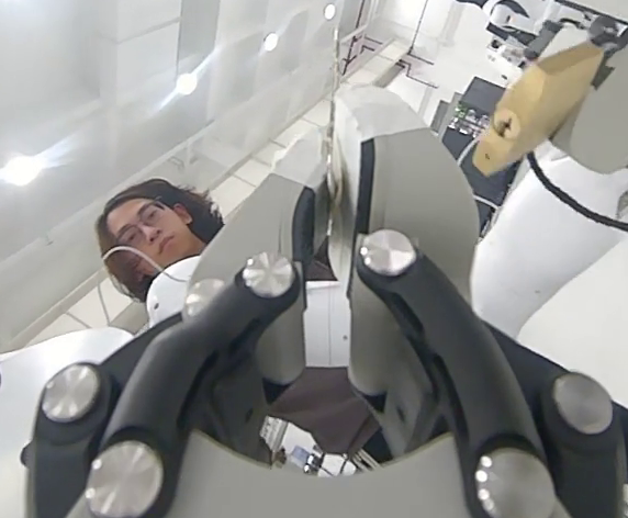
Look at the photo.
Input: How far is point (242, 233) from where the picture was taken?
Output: approx. 0.111 m
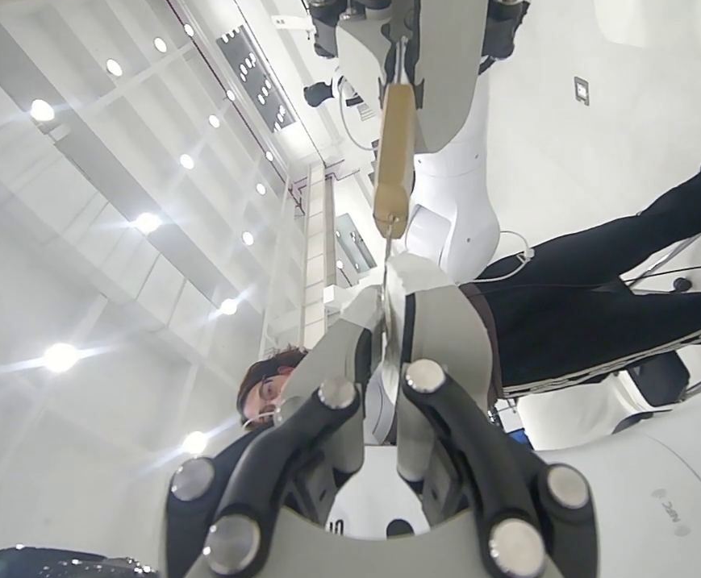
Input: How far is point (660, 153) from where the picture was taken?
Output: approx. 1.353 m
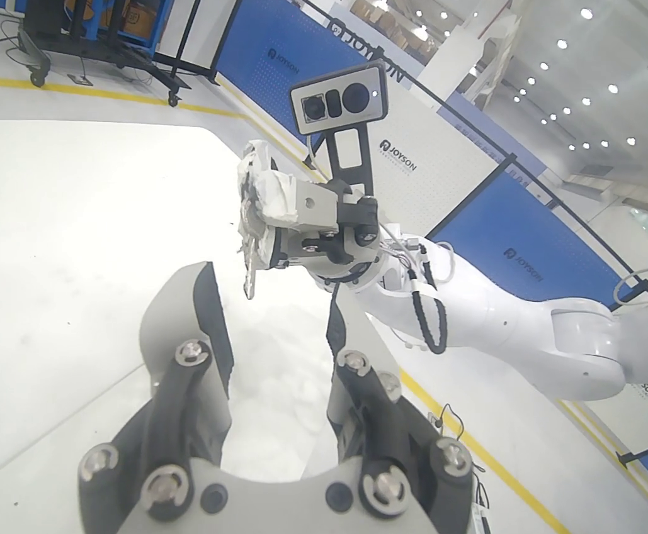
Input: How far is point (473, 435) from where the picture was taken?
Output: approx. 1.721 m
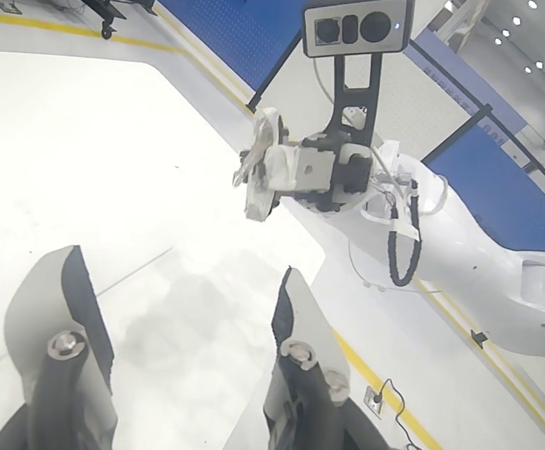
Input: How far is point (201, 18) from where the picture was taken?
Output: approx. 3.276 m
